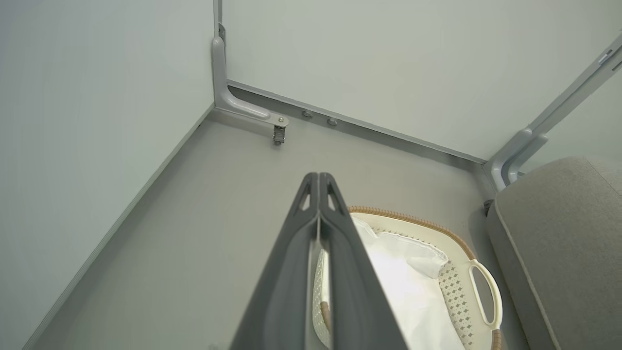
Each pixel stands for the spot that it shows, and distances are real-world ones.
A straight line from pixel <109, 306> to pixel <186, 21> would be 50.3 centimeters long.
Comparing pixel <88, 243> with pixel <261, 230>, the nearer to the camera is pixel <88, 243>.
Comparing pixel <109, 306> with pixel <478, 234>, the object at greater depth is pixel <478, 234>.
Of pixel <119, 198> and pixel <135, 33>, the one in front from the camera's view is pixel <135, 33>.
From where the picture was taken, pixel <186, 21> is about 40.9 centimeters away.
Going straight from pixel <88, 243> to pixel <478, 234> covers 88.8 centimeters.
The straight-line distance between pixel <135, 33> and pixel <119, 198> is 25.1 centimeters.
